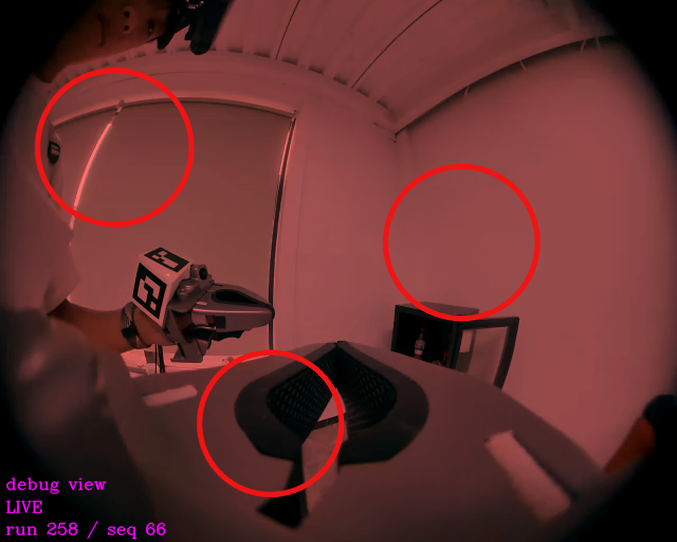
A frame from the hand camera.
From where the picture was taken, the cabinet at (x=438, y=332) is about 0.883 m away.
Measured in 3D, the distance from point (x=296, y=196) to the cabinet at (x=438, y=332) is 1.198 m.
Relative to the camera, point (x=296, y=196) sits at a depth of 0.846 m.
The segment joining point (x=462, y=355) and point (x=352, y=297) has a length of 0.692 m.
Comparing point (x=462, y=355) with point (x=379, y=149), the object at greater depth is point (x=379, y=149).
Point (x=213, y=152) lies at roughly 0.690 m from the camera.
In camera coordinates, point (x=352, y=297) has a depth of 1.034 m.
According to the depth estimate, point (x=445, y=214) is 0.948 m from the camera.
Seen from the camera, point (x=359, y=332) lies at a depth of 1.062 m.
